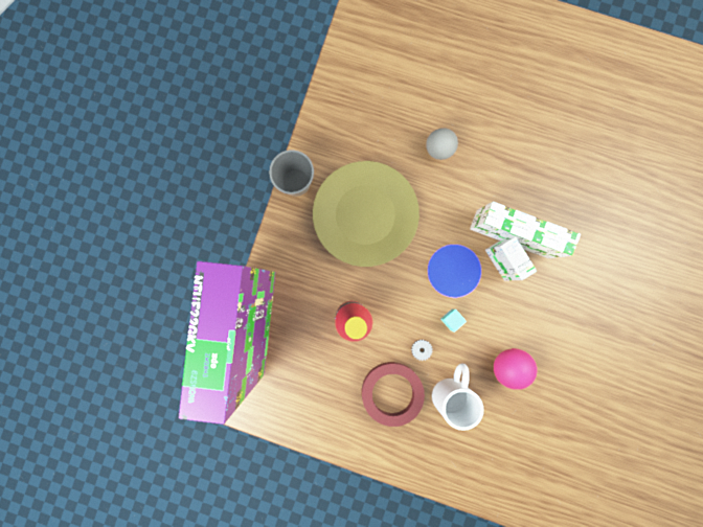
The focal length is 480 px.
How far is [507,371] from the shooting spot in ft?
2.763

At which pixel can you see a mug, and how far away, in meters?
(459, 404), 0.897 meters

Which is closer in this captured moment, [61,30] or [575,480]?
[575,480]

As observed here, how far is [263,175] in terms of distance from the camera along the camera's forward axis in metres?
1.551

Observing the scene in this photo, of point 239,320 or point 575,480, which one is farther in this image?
point 575,480

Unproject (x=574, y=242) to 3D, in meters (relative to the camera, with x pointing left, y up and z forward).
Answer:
(-0.371, 0.036, 0.824)

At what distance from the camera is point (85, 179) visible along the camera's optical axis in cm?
153.5

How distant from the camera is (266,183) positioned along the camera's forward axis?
5.086 ft

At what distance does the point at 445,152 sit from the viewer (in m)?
0.872

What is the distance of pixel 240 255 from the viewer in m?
1.538

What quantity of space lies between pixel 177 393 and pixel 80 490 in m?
0.441

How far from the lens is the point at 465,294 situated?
0.906m

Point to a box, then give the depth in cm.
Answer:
[525,231], 82.2 cm

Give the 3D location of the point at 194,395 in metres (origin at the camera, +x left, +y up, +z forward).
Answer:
(0.194, -0.163, 0.580)

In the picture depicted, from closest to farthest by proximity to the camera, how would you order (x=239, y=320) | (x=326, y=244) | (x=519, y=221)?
(x=239, y=320) < (x=519, y=221) < (x=326, y=244)

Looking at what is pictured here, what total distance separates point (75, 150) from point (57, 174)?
0.101 meters

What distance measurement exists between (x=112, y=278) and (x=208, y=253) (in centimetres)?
32.7

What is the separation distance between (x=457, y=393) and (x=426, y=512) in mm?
826

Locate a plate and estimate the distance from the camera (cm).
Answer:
[365, 213], 90.7 cm

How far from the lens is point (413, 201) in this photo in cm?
89.6
